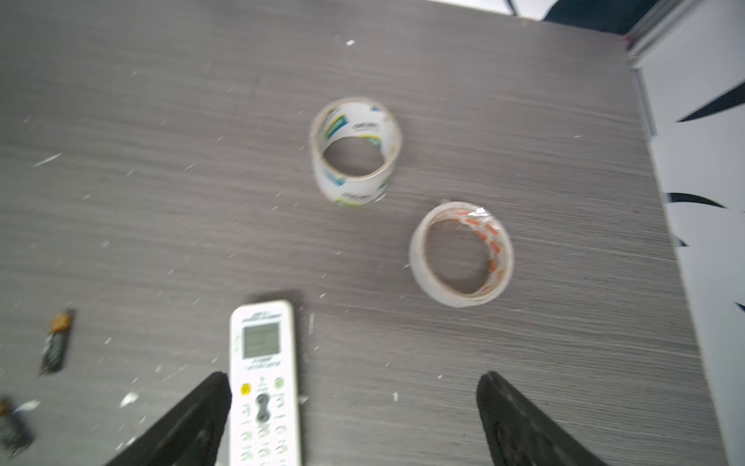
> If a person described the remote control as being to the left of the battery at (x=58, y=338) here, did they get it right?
no
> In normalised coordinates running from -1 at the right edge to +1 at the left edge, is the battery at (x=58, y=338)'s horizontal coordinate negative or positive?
positive
